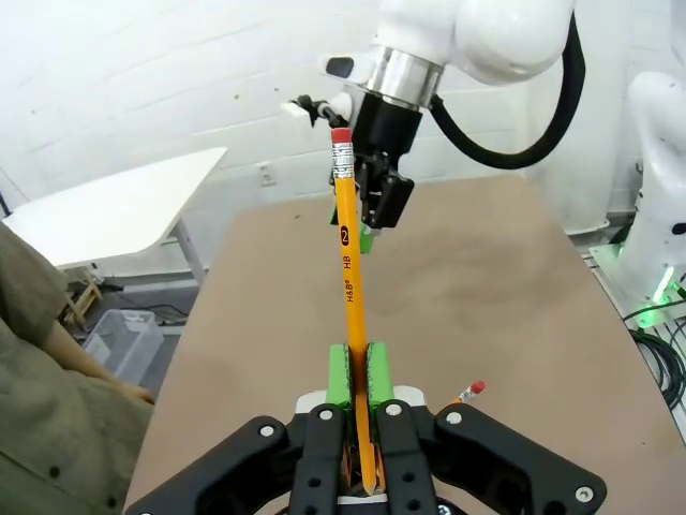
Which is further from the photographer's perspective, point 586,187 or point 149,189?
point 586,187

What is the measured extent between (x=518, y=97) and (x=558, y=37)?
1363 mm

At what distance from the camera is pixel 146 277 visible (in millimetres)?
1967

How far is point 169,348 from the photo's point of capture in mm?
1620

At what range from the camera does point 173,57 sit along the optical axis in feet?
4.350

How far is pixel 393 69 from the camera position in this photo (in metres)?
0.344

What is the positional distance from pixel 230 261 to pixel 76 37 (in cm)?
150.4

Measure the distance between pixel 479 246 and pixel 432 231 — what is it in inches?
3.27

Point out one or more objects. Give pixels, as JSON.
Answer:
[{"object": "pencil", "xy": [349, 268]}]

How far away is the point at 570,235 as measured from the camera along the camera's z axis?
70.27 inches

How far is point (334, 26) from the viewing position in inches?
50.77

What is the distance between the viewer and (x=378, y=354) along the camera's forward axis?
136 millimetres

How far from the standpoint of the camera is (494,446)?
0.083m

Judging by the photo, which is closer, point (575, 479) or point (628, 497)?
point (575, 479)

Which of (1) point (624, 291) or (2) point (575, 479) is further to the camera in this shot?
(1) point (624, 291)

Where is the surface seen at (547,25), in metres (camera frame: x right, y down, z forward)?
(0.161, -0.187, 0.235)

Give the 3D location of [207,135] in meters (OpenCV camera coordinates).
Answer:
(-0.583, -0.549, 1.547)

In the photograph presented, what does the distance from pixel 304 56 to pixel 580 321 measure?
136.0 cm
